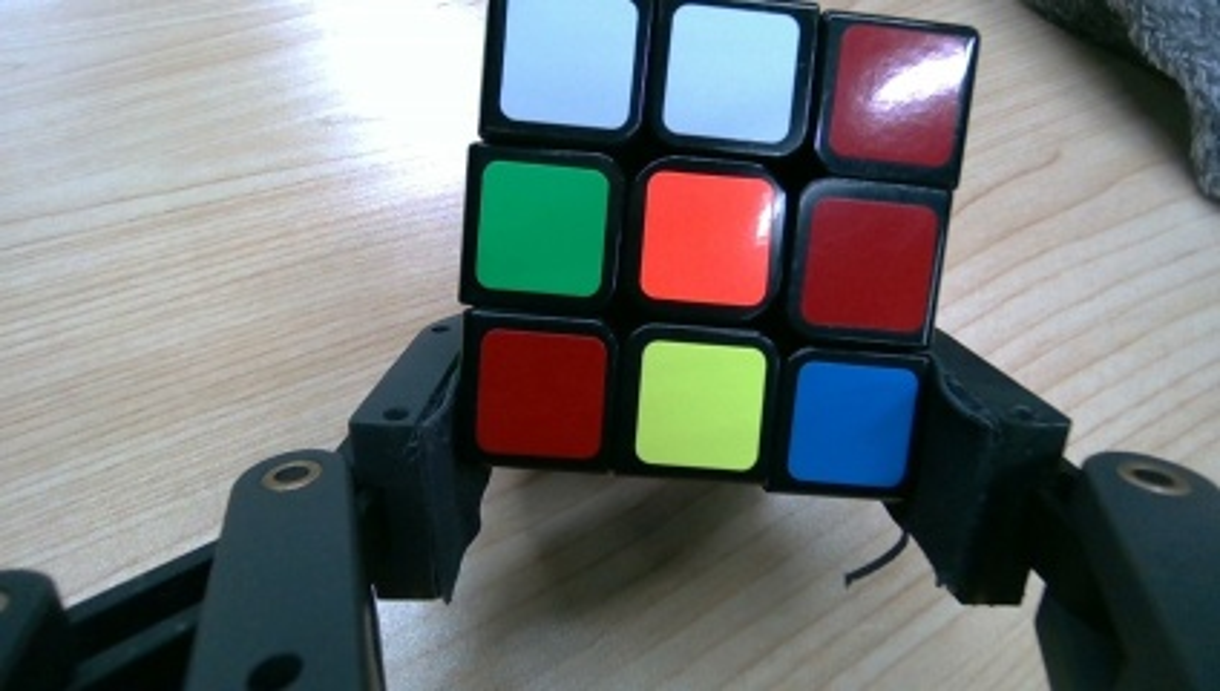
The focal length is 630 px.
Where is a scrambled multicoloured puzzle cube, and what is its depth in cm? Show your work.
Location: (717, 154)
Edge pixels: (467, 217), (940, 260)
Size in the image = √((940 - 467)² + (260 - 217)²) = 475 px
Physical size ≈ 5.7 cm
Distance from the camera = focal length · physical size / size in the image = 630 · 5.7 / 475 = 7.6 cm
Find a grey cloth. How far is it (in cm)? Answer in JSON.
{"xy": [1158, 30], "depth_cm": 18.4}
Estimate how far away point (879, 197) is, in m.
0.073
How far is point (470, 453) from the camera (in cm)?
8.0
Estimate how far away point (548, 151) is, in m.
0.074
